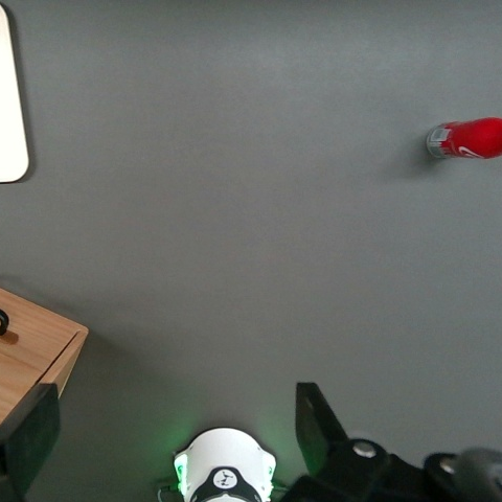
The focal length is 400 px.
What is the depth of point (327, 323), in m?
0.678
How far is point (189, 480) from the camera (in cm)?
67.9
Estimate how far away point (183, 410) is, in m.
0.722
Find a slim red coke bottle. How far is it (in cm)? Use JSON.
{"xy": [484, 138], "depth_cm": 48.3}
